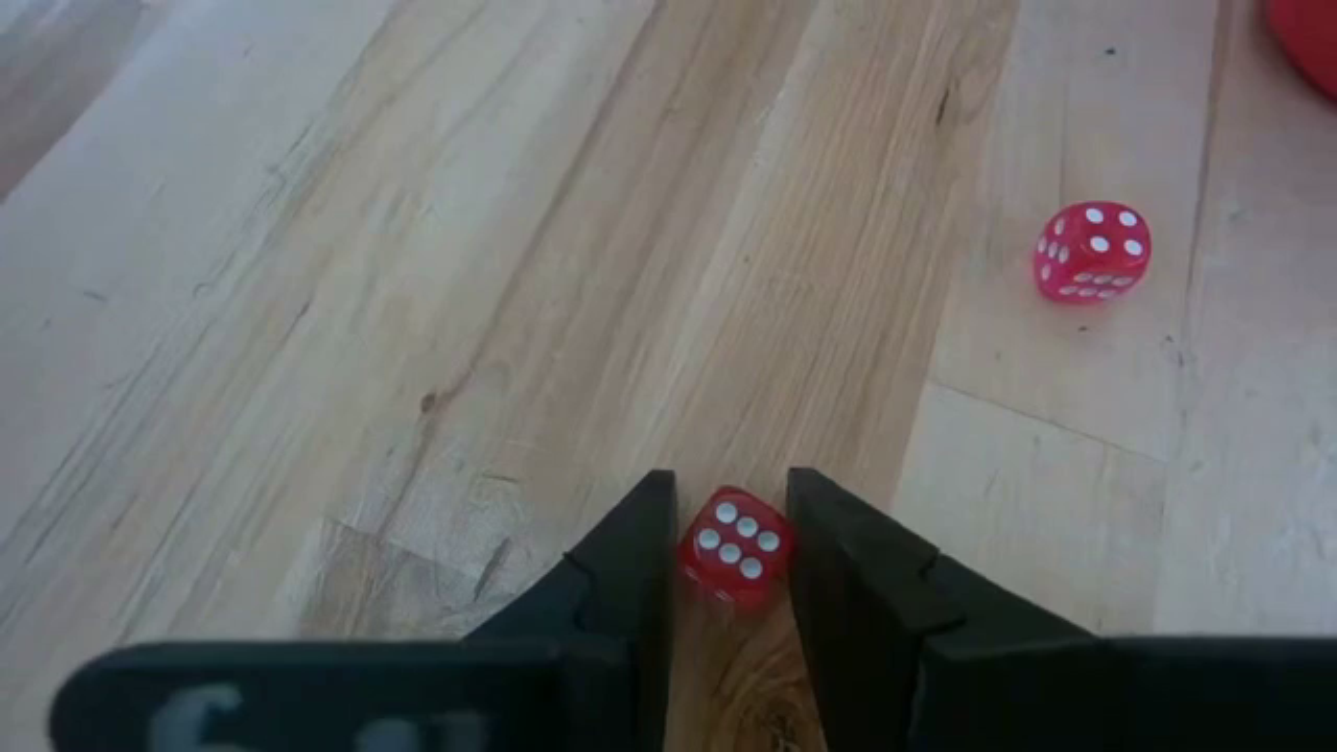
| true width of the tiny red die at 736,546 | 15 mm |
